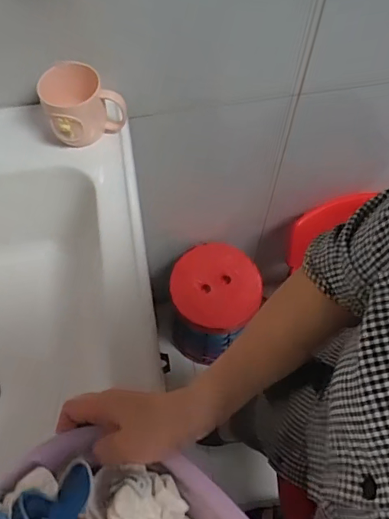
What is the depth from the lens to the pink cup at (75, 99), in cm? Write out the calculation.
Edge pixels: (58, 62), (95, 141)
Real size across the line of sight: about 12.2 cm
Size in pixels = sqrt((95 - 58)^2 + (141 - 62)^2) = 87 px
Focal length: about 470 px
Depth = focal length * real size / size in pixels = 470 * 12.2 / 87 = 65.9 cm
